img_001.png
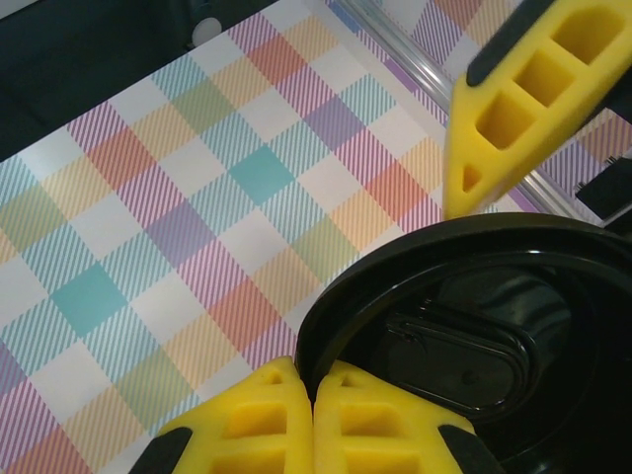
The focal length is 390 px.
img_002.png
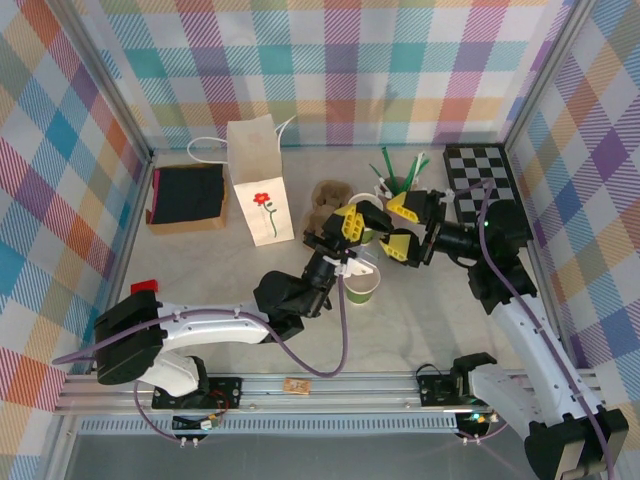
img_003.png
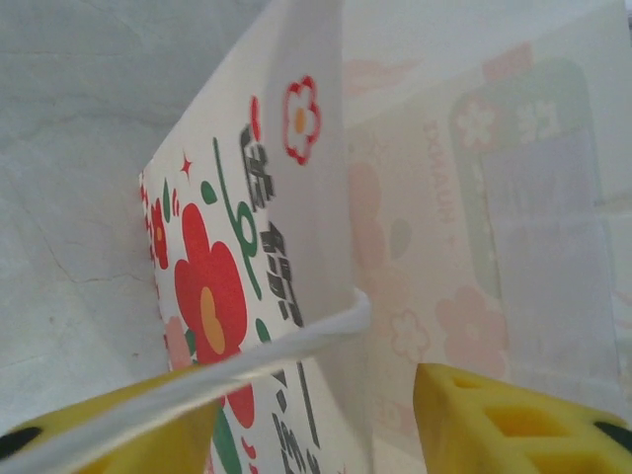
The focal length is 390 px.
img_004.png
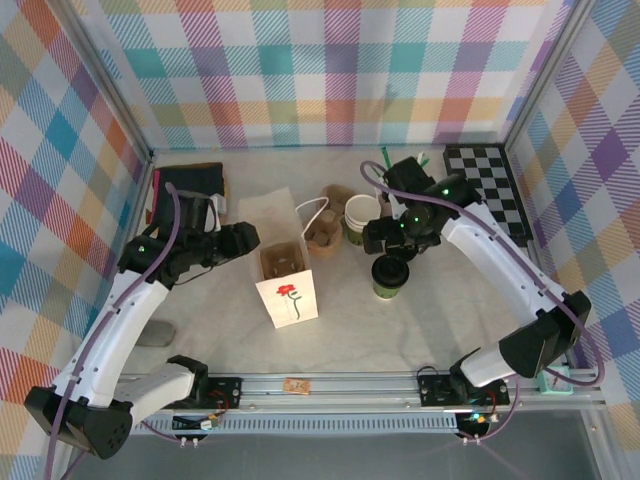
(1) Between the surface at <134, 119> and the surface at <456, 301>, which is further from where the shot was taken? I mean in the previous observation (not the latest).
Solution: The farther one is the surface at <134, 119>.
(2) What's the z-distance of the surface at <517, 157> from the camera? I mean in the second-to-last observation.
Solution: The surface at <517, 157> sits about 0.163m away.
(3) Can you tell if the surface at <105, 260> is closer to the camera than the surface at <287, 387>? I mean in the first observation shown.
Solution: No
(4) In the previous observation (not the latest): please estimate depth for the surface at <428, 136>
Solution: 0.185m or so.
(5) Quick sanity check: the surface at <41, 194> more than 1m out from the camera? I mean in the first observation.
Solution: No
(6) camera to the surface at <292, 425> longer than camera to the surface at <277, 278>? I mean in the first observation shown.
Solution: No
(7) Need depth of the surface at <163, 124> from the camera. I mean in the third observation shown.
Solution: I'd say 0.305m.
